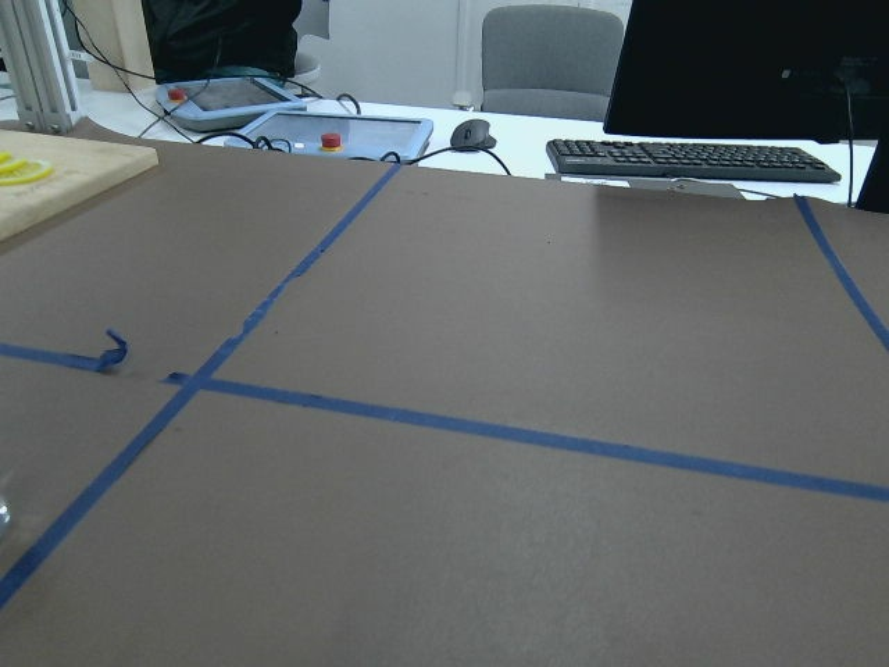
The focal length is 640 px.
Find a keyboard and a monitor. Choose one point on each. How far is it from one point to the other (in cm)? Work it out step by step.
Keyboard: at (575, 156), depth ≈ 102.3 cm
Monitor: at (754, 68), depth ≈ 65.8 cm
Difference in the image plane ≈ 11.1 cm
Depth difference = 102.3 - 65.8 = 36.5 cm
Total distance = √(difference in the image plane² + depth difference²) = √(11.1² + 36.5²) = 38.2 cm
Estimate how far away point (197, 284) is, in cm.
44.9
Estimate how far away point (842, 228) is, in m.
0.581
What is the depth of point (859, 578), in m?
0.262
